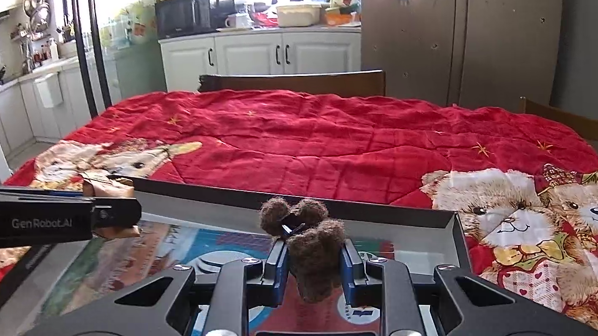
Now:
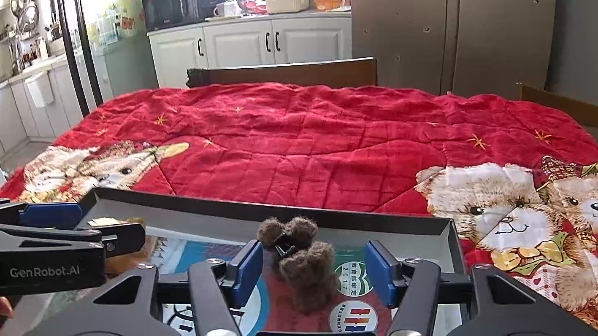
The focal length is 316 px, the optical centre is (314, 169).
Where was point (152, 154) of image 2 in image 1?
[165, 151]
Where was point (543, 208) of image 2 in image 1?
[544, 211]
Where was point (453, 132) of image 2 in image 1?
[457, 140]
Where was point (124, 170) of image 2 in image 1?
[137, 165]
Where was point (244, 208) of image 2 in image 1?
[253, 196]
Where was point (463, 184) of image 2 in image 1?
[466, 187]
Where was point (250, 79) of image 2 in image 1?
[262, 87]
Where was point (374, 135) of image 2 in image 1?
[382, 140]
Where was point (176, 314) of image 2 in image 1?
hidden
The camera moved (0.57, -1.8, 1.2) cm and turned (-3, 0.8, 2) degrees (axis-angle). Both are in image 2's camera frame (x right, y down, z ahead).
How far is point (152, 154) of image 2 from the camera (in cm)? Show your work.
Same point in image 1: (165, 151)
Lens distortion: too large to triangulate
Depth ≈ 38.4 cm
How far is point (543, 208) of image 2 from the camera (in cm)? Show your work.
Same point in image 1: (544, 211)
Lens distortion: too large to triangulate
Depth ≈ 25.3 cm
